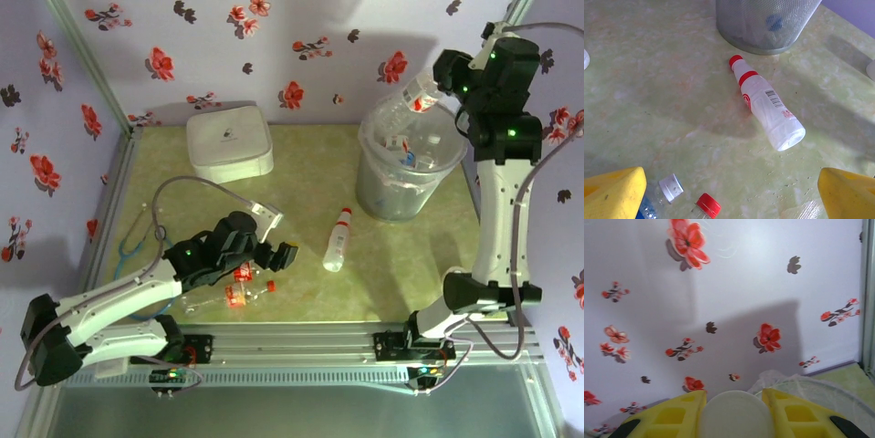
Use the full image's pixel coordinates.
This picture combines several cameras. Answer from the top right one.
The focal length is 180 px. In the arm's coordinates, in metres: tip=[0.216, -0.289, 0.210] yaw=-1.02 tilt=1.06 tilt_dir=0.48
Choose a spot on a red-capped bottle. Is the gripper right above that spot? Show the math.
Red-capped bottle: at (768, 107)
Spot straight below the gripper: (713, 198)
Error right in the image ≈ 0.075 m
Error up in the image ≈ 0.129 m
Image right, in the arm's axes = (cos(yaw), sin(yaw)) = (cos(-1.02), sin(-1.02)) = (0.523, -0.852)
Image up, in the arm's axes = (-sin(yaw), cos(yaw)) = (0.852, 0.523)
Move = error right × image right + error up × image up = 0.075 × (0.523, -0.852) + 0.129 × (0.852, 0.523) = (0.149, 0.004) m
Target = tip + move = (0.216, -0.289) + (0.149, 0.004) = (0.365, -0.285) m
Length of the move = √(0.149² + 0.004²) = 0.149 m
Lined up (within 0.02 m)? 0.149 ≥ 0.02, so no
